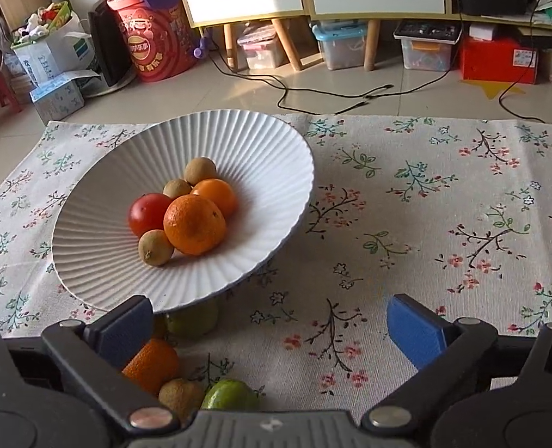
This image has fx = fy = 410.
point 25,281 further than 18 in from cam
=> No
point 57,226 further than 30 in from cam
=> No
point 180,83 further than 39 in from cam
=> Yes
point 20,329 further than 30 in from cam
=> No
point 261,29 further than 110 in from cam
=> No
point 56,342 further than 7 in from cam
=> No
